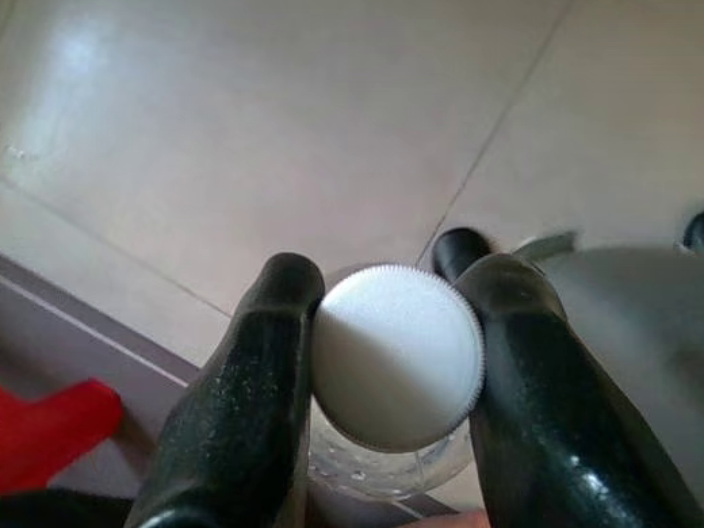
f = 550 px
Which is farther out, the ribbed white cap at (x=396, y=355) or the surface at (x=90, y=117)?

The surface at (x=90, y=117)

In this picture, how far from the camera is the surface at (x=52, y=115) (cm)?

About 65.7 cm

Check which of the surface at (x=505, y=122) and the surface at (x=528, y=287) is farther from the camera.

The surface at (x=505, y=122)

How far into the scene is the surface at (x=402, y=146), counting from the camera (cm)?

About 59.4 cm

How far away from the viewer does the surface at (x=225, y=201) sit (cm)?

About 63.5 cm

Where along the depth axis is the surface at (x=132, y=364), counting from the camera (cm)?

About 71.4 cm

